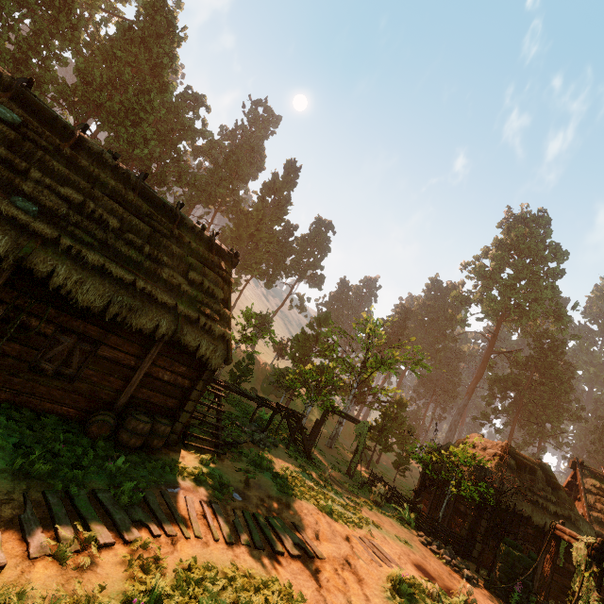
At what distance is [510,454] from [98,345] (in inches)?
865

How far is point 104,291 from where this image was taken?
809 cm

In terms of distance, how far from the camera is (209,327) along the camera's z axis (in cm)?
1058

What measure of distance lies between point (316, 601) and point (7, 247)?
33.3 feet

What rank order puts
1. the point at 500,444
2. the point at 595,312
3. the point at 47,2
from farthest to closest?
the point at 595,312 → the point at 47,2 → the point at 500,444

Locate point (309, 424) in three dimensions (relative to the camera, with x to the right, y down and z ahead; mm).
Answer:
(879, 15176, 37500)

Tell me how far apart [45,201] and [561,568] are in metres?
27.3

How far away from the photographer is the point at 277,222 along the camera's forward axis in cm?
5166

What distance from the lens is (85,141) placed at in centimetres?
1045

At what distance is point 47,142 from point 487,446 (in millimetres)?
25981

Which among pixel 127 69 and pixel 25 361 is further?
pixel 127 69

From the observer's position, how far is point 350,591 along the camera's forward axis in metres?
7.20

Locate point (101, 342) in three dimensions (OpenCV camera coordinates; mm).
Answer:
(-5655, 1131, 8516)

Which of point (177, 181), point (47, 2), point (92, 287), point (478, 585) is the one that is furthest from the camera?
point (177, 181)

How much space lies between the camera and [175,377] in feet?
32.8

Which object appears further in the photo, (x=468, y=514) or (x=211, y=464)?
(x=468, y=514)

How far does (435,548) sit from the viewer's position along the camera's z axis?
13.4 m

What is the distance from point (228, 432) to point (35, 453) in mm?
8418

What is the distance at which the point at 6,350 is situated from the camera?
726 centimetres

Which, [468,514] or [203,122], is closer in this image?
[468,514]

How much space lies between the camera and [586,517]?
17672 mm

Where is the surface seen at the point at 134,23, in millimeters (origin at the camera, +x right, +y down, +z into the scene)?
(-18703, -31137, 33719)

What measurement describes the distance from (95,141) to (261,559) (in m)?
40.0
